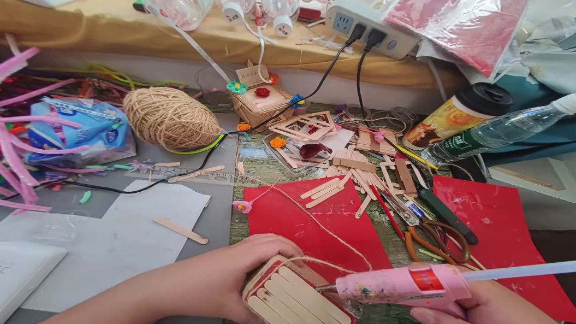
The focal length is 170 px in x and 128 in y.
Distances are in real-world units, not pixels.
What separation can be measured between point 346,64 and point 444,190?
1.297 feet

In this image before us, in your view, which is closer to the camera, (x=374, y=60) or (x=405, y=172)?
(x=374, y=60)

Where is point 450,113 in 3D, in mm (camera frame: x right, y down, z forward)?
(299, -118, 301)

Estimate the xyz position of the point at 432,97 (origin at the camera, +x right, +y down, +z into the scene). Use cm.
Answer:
(37.7, -22.3, 43.4)

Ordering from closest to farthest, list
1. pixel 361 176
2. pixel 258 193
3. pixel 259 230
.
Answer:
pixel 259 230 < pixel 258 193 < pixel 361 176

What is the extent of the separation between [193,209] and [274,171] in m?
0.156

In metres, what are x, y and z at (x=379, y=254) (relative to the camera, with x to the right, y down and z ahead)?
(0.154, 0.206, 0.278)

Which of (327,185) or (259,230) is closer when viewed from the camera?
(259,230)

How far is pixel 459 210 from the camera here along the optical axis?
339 millimetres

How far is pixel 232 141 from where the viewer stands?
1.169ft

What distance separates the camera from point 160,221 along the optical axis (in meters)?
0.271

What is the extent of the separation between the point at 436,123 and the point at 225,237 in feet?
1.548

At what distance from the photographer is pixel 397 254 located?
0.933ft

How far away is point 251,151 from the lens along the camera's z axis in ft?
1.179

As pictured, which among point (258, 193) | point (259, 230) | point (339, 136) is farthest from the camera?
point (339, 136)

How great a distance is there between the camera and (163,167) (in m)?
0.310

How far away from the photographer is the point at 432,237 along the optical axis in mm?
300

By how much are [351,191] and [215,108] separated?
0.372 meters

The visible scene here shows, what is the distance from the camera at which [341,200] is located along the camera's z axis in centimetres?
32.0

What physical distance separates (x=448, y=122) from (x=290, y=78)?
35.0 cm

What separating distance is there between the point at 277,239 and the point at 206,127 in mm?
246

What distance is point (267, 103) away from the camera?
1.110 ft

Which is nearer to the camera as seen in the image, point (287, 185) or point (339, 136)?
point (287, 185)
